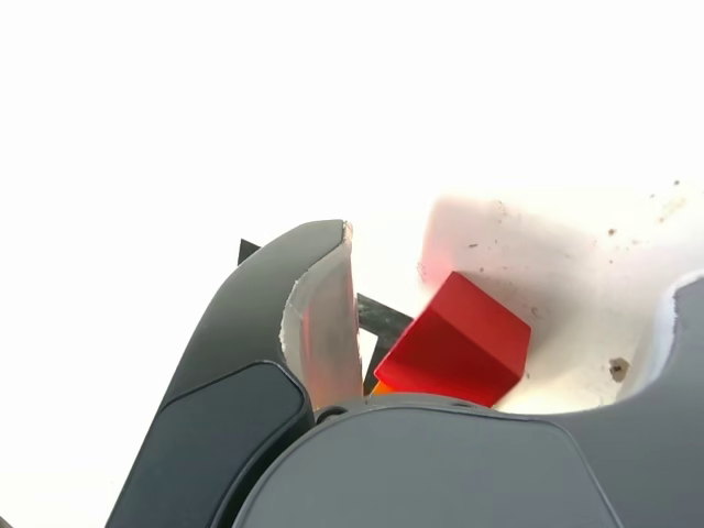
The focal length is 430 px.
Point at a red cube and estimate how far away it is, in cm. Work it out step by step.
Position in the image: (457, 342)
Opposite edges: (411, 323), (504, 394)
Size in pixels = √((504 − 411)² + (394 − 323)²) = 117 px
Actual size ≈ 4.0 cm
Distance = focal length × actual size / size in pixels = 430 × 4.0 / 117 = 14.7 cm
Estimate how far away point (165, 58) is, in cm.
21.8
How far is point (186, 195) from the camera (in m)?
0.242
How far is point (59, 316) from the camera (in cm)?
34.7
